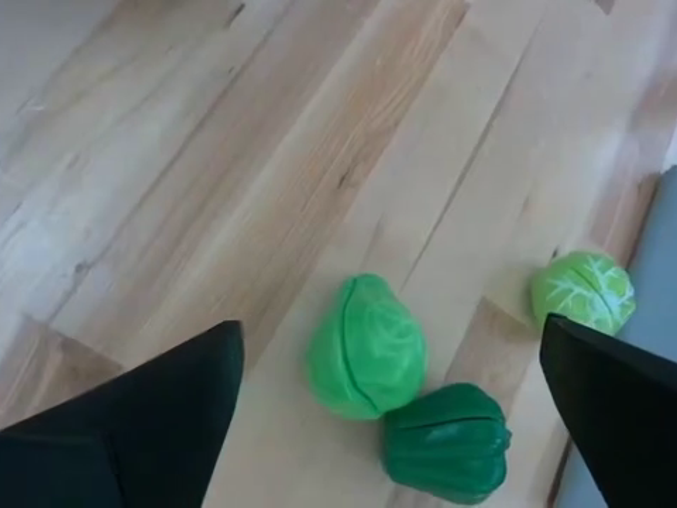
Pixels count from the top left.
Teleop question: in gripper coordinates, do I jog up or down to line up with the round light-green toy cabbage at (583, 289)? down
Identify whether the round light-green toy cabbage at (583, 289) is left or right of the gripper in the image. right
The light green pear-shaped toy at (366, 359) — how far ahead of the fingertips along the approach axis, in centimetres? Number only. 5.1
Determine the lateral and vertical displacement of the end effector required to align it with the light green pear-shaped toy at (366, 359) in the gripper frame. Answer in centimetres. 0.3 left, 3.8 down
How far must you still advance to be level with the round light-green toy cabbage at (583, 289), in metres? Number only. 0.110
